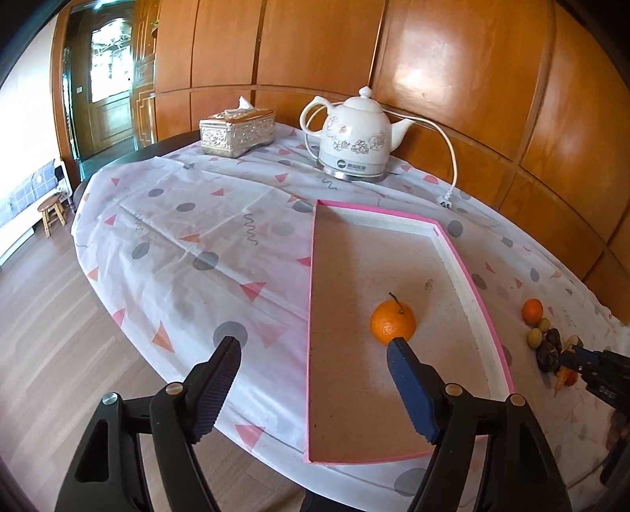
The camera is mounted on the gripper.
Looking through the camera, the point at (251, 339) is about 0.195 m away.
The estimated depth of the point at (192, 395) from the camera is 0.066 m.
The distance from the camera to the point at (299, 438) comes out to 0.153 m.
